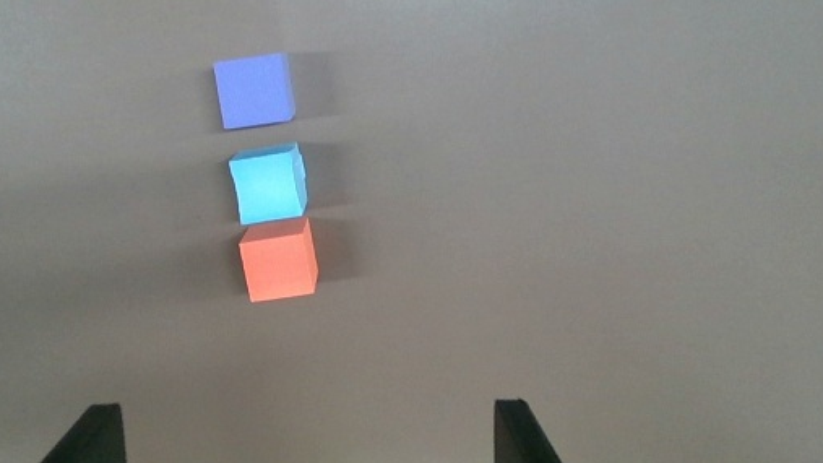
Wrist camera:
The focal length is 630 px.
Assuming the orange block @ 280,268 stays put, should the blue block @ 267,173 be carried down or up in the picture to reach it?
down
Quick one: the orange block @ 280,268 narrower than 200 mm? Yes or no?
yes
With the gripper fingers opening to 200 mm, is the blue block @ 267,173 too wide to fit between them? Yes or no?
no
